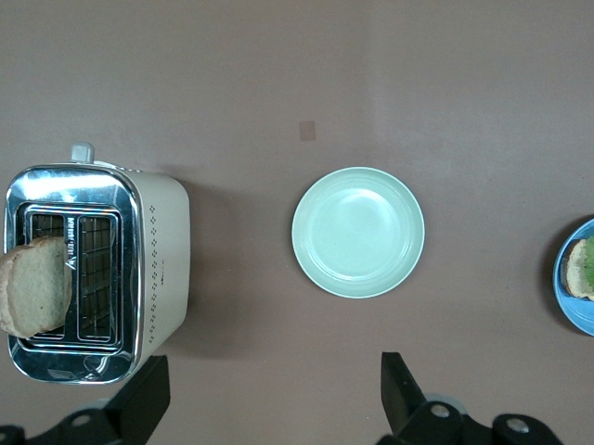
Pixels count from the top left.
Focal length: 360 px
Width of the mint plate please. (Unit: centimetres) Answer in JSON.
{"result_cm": 20.0}

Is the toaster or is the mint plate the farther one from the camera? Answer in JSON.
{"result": "mint plate"}

